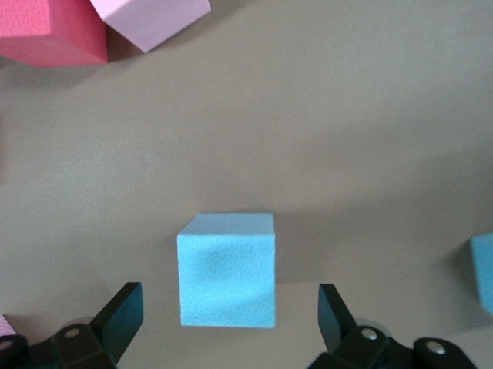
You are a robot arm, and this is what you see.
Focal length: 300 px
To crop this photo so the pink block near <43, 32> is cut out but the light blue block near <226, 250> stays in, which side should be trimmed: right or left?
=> Left.
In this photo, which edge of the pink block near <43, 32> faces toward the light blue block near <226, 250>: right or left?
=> Right.
